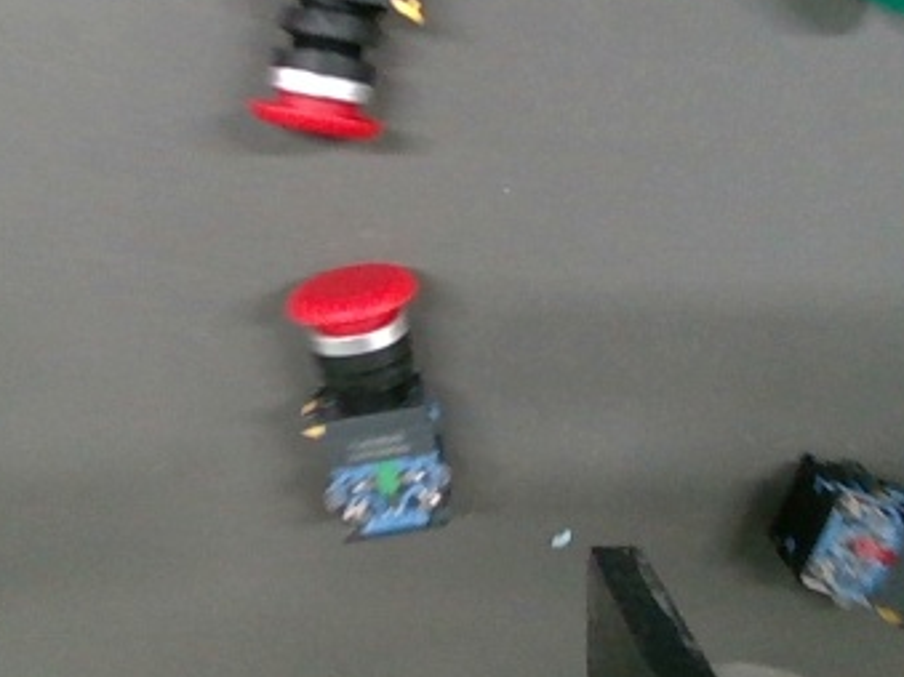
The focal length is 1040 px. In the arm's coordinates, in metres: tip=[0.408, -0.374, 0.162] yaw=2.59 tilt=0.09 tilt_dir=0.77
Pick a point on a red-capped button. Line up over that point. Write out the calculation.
Red-capped button: pixel (356, 297)
Where the gripper would land: (329, 360)
Offset right in the image ≈ 0.008 m
Offset up in the image ≈ 0.018 m
Image right, in the arm's axes = (cos(yaw), sin(yaw)) = (cos(2.59), sin(2.59)) = (-0.852, 0.524)
Image up, in the arm's axes = (-sin(yaw), cos(yaw)) = (-0.524, -0.852)
Move = offset right × image right + offset up × image up = 0.008 × (-0.852, 0.524) + 0.018 × (-0.524, -0.852) = (-0.016, -0.011) m
Target = tip + move = (0.408, -0.374) + (-0.016, -0.011) = (0.392, -0.385) m
Distance to move = √((-0.016)² + (-0.011)²) = 0.019 m
Already lined up (within 0.02 m)? 0.019 < 0.02, so yes
